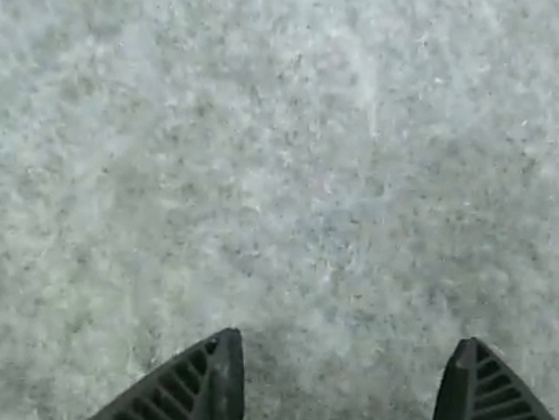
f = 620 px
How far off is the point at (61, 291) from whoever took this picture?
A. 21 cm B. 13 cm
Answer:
B. 13 cm
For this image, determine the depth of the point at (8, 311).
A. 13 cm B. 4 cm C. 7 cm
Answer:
A. 13 cm
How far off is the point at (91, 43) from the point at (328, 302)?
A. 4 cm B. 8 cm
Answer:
B. 8 cm
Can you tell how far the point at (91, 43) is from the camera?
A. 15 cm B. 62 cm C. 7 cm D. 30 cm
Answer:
A. 15 cm
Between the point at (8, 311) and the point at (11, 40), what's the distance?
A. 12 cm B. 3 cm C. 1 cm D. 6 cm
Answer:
D. 6 cm
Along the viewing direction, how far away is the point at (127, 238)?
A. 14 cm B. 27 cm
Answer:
A. 14 cm
